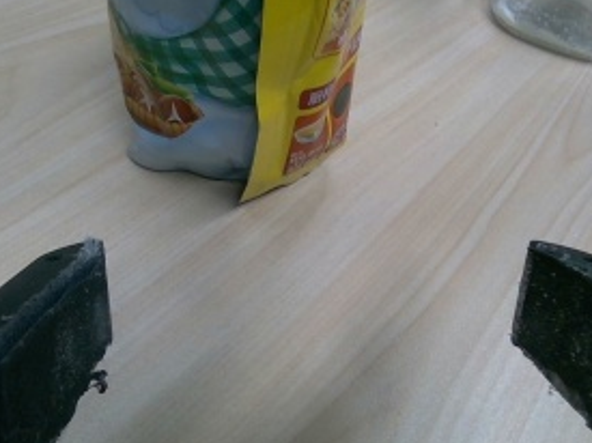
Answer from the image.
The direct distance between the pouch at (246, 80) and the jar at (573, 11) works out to 23 centimeters.
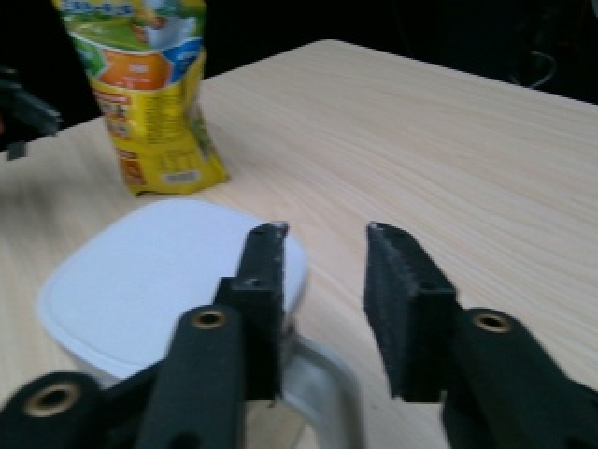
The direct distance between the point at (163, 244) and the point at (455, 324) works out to 11 centimeters.
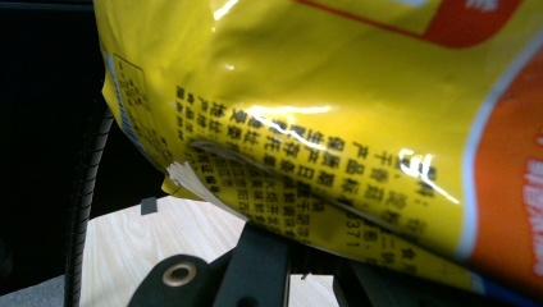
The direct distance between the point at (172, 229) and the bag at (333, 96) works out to 34 centimeters.
